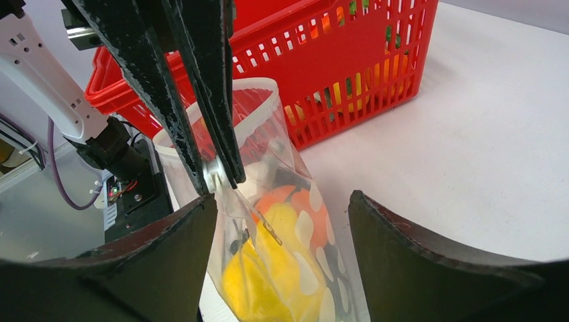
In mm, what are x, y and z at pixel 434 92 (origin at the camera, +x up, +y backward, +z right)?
(117, -472, 245)

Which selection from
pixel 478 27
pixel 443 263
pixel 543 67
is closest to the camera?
pixel 443 263

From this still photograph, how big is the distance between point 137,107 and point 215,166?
0.255 m

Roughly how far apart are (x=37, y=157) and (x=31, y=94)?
0.475 metres

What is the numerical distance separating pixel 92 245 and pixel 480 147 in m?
0.649

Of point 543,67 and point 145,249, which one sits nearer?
point 145,249

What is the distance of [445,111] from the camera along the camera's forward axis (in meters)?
0.441

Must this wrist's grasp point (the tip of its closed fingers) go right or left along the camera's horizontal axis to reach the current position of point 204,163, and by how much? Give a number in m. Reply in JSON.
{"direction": "left", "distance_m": 0.034}

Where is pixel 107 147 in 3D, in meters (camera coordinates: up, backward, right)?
(0.029, -0.514, -0.317)

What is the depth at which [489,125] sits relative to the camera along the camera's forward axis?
0.403 metres

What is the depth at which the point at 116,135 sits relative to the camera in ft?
1.735

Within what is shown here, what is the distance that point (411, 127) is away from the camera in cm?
44.3

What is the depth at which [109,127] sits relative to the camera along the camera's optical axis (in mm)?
521

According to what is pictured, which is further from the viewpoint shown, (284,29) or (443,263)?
(284,29)

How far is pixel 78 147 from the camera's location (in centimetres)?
49.7

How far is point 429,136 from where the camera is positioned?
423mm

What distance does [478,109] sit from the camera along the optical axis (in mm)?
425

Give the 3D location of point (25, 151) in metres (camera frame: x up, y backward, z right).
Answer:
(0.032, -0.746, -0.676)

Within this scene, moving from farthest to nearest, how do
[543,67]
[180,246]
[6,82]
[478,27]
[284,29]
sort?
[6,82] > [478,27] > [543,67] > [284,29] > [180,246]

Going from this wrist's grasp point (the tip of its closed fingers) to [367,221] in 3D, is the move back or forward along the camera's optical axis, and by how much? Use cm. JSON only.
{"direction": "back", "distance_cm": 3.1}

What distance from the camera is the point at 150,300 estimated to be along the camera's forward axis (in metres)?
0.077

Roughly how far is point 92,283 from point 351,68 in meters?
0.378

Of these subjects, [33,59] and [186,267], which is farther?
[33,59]

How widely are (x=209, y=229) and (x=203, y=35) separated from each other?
8.2 centimetres

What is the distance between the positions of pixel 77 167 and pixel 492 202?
2.743 feet

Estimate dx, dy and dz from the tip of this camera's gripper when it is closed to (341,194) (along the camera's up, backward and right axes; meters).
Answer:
(-0.027, -0.261, 0.082)

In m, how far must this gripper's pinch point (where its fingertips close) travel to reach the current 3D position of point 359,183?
0.284
